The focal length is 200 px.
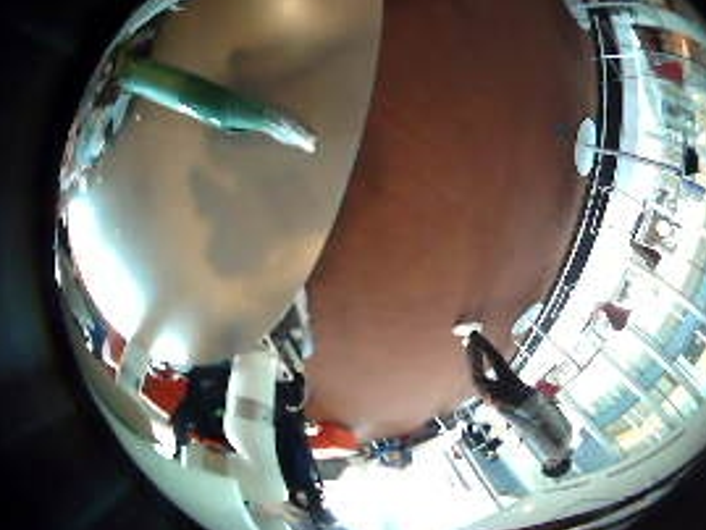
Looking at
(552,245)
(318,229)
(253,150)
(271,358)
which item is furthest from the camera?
(552,245)

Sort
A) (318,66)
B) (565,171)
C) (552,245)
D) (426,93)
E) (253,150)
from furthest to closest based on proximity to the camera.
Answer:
1. (552,245)
2. (565,171)
3. (426,93)
4. (253,150)
5. (318,66)

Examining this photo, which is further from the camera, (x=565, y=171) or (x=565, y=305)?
(x=565, y=305)

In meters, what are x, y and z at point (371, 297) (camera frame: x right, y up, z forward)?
(0.109, -0.207, 1.243)

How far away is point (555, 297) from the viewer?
1623 mm

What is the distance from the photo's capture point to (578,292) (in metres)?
1.27

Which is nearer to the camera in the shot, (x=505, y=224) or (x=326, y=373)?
(x=505, y=224)

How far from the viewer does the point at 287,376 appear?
0.49 metres

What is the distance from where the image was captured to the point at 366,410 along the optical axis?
215.5cm

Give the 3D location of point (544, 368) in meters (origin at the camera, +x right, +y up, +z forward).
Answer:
(2.622, -1.727, 1.846)

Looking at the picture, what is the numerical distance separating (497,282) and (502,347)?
1577mm

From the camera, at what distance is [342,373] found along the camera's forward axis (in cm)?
164.3

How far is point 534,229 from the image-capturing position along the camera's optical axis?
3.782ft

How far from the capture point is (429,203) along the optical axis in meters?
0.95

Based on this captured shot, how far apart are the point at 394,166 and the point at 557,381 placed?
11.085ft

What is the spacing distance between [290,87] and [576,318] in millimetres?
2941

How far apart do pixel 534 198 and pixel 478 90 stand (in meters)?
0.94

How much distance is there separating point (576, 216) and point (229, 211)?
2657 mm

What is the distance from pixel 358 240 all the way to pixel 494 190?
2.950 feet

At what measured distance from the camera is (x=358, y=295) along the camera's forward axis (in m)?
1.22

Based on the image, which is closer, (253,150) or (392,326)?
(253,150)

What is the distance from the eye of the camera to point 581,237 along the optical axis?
117.5 cm

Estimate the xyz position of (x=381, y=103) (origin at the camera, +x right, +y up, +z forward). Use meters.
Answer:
(0.081, 0.669, 0.652)
